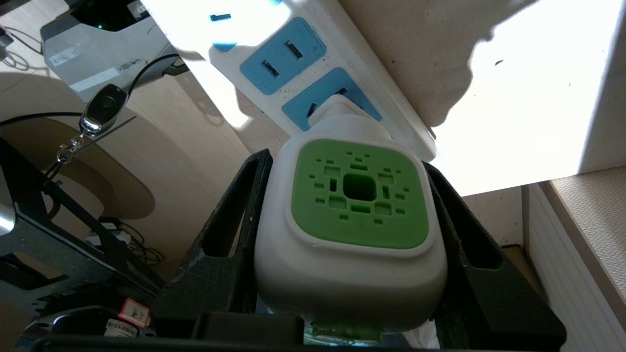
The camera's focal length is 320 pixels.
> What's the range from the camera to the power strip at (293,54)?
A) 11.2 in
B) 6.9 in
B)
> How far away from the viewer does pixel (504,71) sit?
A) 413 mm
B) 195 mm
B)
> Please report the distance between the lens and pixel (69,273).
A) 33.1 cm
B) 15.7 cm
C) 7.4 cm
A)
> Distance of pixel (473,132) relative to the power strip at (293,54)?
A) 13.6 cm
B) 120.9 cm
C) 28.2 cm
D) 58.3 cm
A)
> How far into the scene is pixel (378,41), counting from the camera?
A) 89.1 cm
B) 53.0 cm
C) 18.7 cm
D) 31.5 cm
C)
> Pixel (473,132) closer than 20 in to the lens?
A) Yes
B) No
A)
